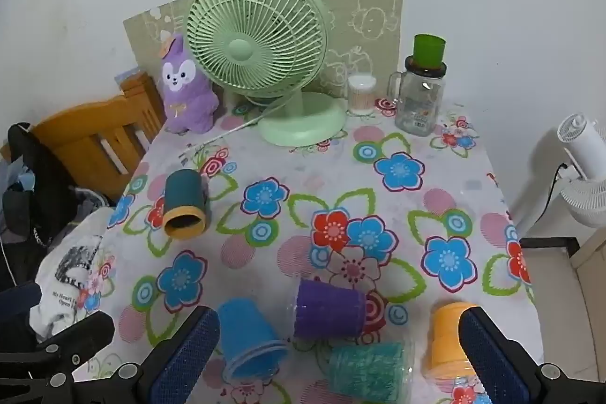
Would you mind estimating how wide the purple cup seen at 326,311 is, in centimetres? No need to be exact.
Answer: 7 cm.
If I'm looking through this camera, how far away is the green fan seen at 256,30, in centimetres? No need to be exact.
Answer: 28 cm.
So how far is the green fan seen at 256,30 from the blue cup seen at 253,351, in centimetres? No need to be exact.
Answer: 36 cm.
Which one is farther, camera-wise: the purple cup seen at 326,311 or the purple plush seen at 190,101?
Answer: The purple plush.
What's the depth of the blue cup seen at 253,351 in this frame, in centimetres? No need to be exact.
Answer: 24 cm.
